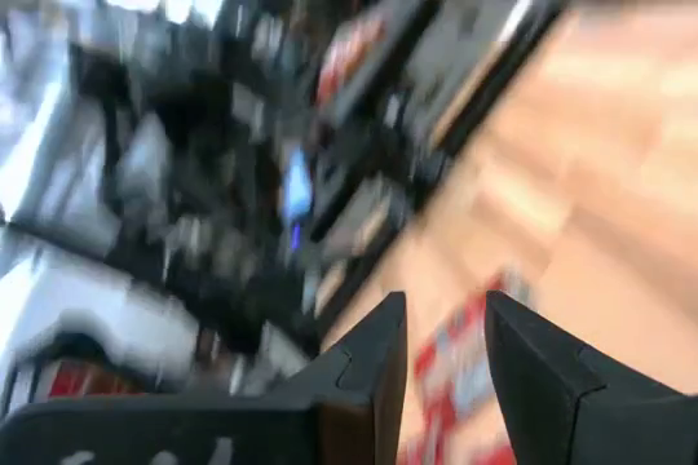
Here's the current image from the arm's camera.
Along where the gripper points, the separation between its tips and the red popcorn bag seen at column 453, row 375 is 26.6 cm.
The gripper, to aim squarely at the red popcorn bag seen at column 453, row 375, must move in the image down.
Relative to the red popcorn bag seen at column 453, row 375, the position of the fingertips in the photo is higher.
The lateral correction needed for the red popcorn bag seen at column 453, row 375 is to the right.
